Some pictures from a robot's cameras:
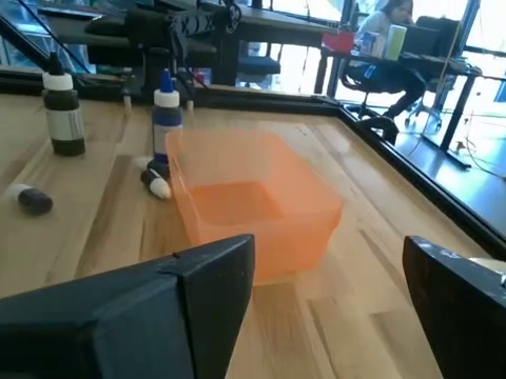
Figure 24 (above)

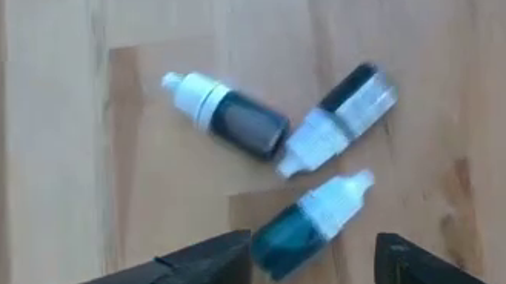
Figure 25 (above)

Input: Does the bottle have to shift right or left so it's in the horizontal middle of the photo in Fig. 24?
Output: right
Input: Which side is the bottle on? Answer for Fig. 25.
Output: right
